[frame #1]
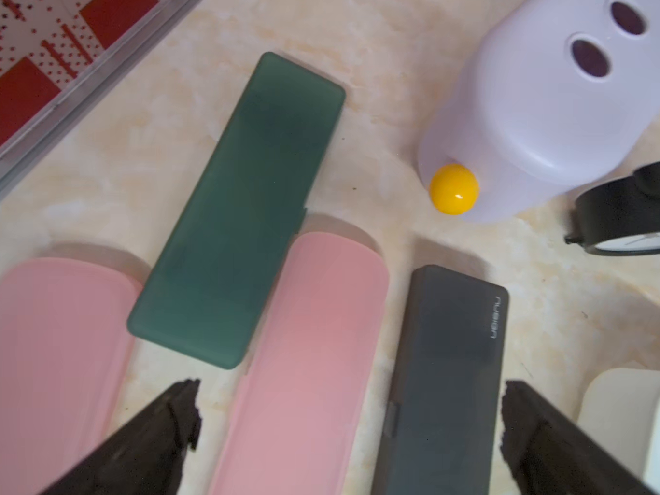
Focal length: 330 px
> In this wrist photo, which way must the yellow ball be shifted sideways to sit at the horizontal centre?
left
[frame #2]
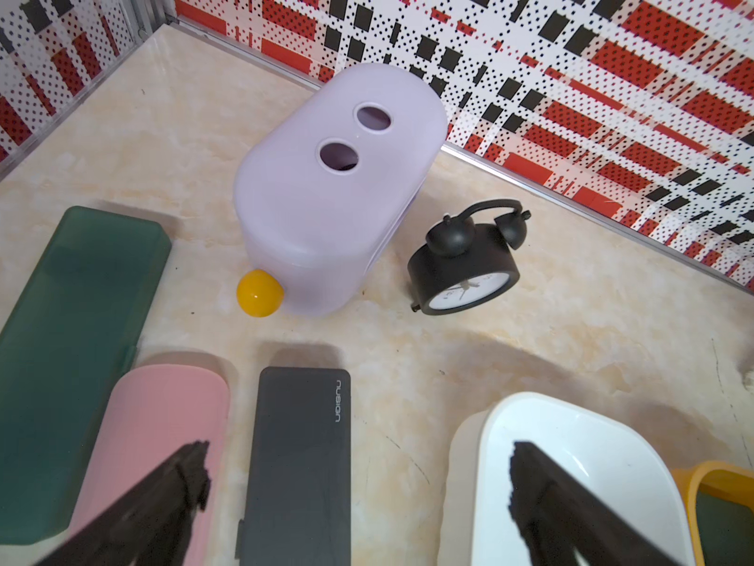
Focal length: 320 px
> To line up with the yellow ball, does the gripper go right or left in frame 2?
left
